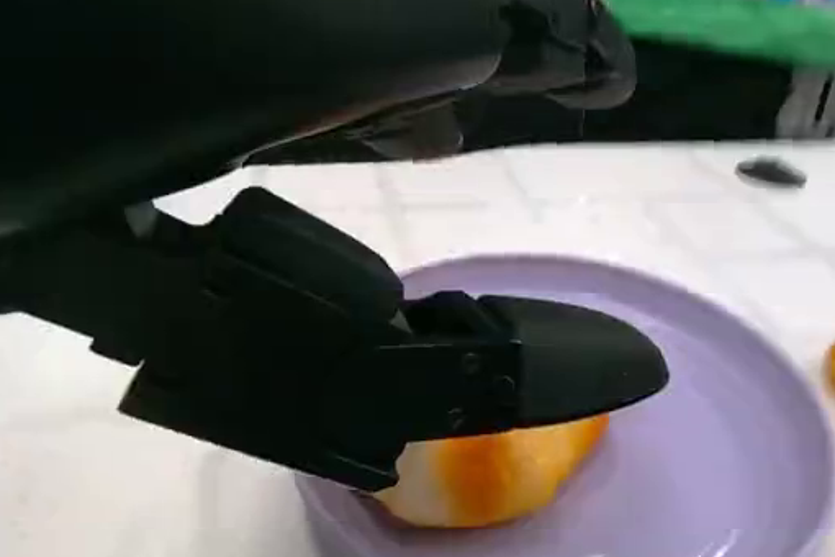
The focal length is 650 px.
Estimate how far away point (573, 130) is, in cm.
83.9
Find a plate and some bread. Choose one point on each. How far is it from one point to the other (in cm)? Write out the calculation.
Plate: pixel (717, 505), depth ≈ 23.3 cm
Bread: pixel (496, 474), depth ≈ 19.9 cm
Difference across the image ≈ 8.3 cm
Depth difference = 23.3 − 19.9 = 3.4 cm
Straight-line distance = √(difference across the image² + depth difference²) = √(8.3² + 3.4²) = 9.0 cm
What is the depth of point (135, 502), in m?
0.215
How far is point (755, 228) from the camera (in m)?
0.471
